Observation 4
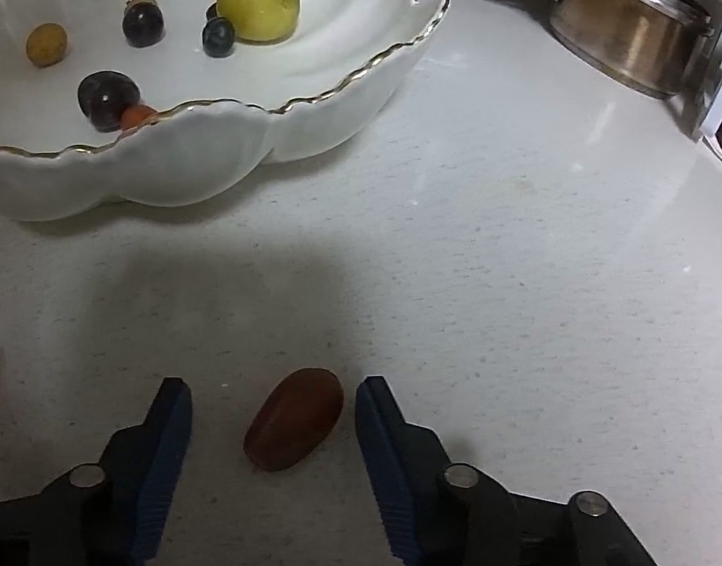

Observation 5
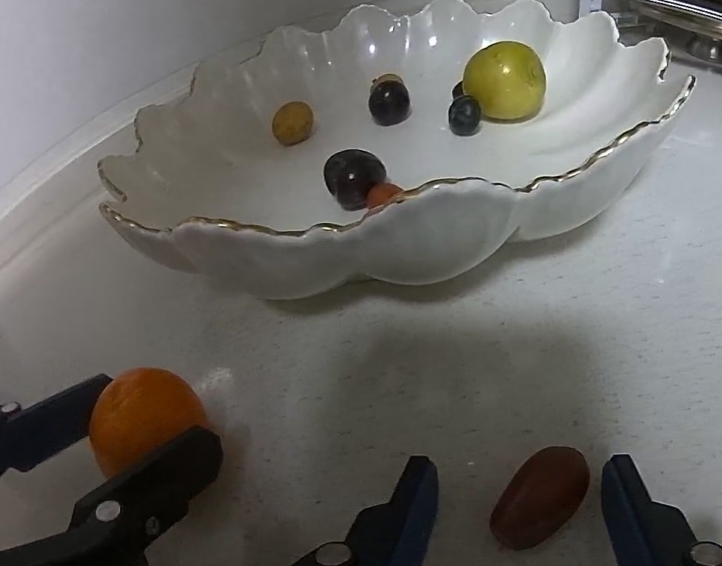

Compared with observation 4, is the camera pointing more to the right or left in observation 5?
left
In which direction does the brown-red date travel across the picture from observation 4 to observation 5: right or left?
right
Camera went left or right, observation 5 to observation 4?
right
